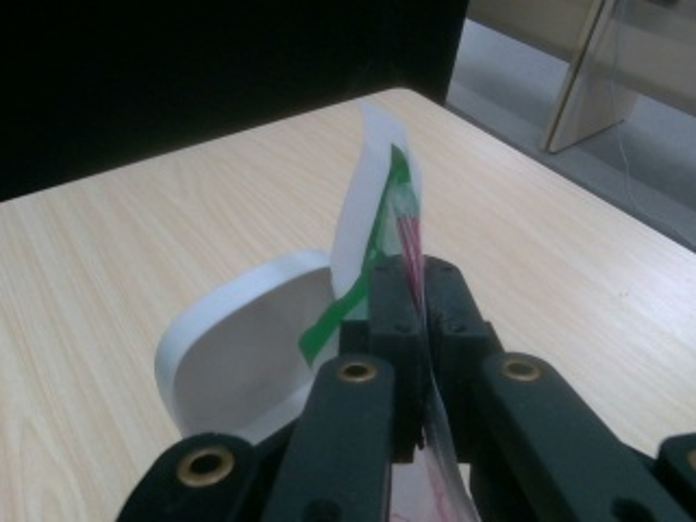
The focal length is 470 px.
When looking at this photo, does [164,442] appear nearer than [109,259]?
Yes

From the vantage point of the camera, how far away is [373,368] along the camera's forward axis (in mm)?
70

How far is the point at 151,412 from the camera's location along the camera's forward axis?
11.88 inches

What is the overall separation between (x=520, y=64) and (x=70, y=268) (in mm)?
2521

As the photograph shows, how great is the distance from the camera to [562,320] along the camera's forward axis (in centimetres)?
37.1

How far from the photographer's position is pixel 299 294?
153 millimetres

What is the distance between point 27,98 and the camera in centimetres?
62.6

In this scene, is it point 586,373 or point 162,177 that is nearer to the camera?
point 586,373

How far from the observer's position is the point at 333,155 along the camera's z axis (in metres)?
0.520

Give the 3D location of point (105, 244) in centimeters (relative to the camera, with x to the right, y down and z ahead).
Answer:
(-20.3, -1.4, 40.4)

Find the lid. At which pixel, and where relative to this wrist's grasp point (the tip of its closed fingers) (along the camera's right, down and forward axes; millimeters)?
[231, 349], offset (-48, 20, 34)

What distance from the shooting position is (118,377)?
1.043 feet

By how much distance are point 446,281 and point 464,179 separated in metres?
0.428

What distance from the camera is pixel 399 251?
0.368 ft

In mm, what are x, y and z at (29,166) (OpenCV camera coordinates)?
(-443, -132, 671)

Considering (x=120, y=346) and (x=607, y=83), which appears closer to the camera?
(x=120, y=346)

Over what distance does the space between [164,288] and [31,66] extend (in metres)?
0.441

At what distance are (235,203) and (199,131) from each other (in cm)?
45.1
